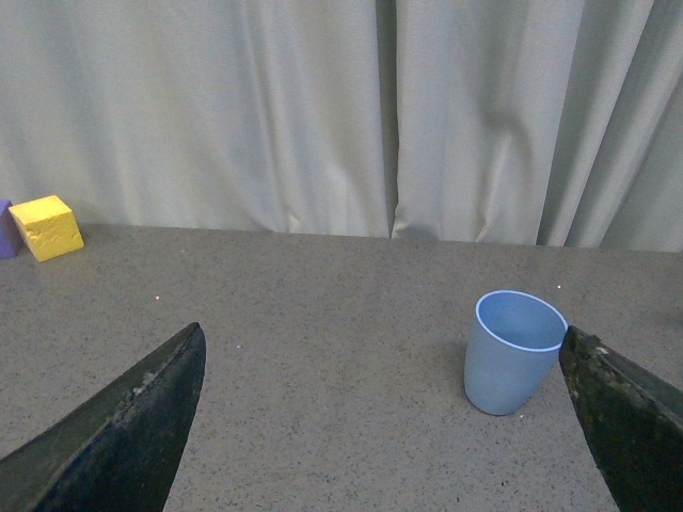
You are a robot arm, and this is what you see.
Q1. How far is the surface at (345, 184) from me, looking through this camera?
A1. Maybe 0.629 metres.

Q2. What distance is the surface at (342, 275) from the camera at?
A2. Approximately 0.597 metres.

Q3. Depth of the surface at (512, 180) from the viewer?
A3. It's about 0.621 metres away.

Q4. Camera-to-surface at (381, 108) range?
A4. Around 0.563 metres.

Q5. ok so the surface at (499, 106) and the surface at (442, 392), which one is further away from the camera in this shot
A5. The surface at (499, 106).

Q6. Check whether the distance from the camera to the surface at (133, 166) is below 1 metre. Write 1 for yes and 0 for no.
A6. 1

